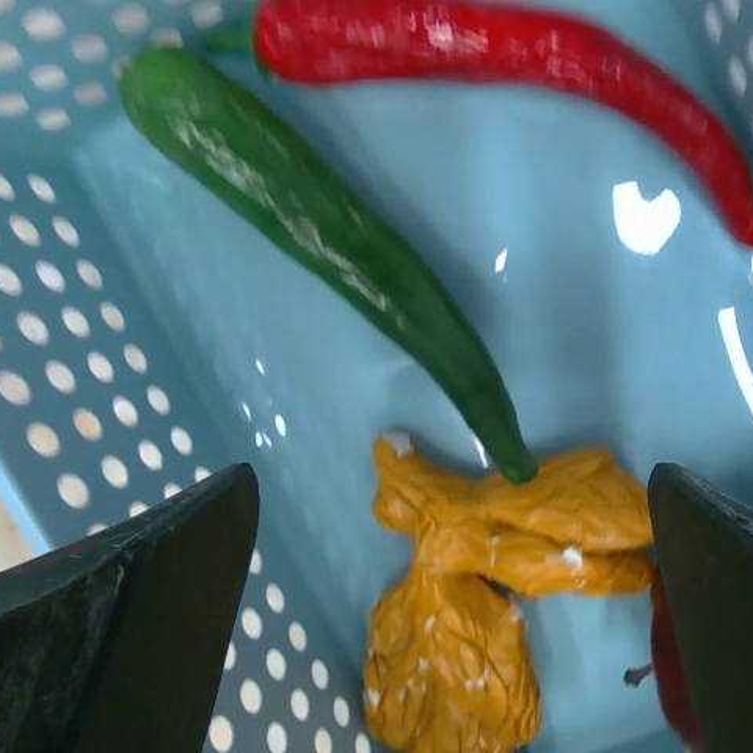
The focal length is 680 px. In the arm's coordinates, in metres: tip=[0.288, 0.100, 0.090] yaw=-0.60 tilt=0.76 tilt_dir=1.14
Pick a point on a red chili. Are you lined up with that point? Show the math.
Red chili: at (325, 40)
Going straight down, the gripper lands at: (484, 429)
Error right in the image ~ -0.043 m
Error up in the image ~ 0.107 m
Image right, in the arm's axes = (cos(yaw), sin(yaw)) = (cos(-0.60), sin(-0.60)) = (0.825, -0.565)
Image up, in the arm's axes = (-sin(yaw), cos(yaw)) = (0.565, 0.825)
Move = error right * image right + error up * image up = -0.043 * (0.825, -0.565) + 0.107 * (0.565, 0.825) = (0.025, 0.113) m
Goal = tip + move = (0.288, 0.100) + (0.025, 0.113) = (0.313, 0.213) m
Length of the move = sqrt(0.025**2 + 0.113**2) = 0.116 m
Lined up (within 0.02 m)? 0.116 >= 0.02, so no
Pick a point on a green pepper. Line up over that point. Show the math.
Green pepper: at (214, 129)
Going straight down, the gripper lands at: (484, 429)
Error right in the image ~ -0.076 m
Error up in the image ~ 0.084 m
Image right, in the arm's axes = (cos(yaw), sin(yaw)) = (cos(-0.60), sin(-0.60)) = (0.825, -0.565)
Image up, in the arm's axes = (-sin(yaw), cos(yaw)) = (0.565, 0.825)
Move = error right * image right + error up * image up = -0.076 * (0.825, -0.565) + 0.084 * (0.565, 0.825) = (-0.015, 0.112) m
Goal = tip + move = (0.288, 0.100) + (-0.015, 0.112) = (0.273, 0.212) m
Length of the move = sqrt((-0.015)**2 + 0.112**2) = 0.113 m
Lined up before moving (within 0.02 m)? 0.113 >= 0.02, so no
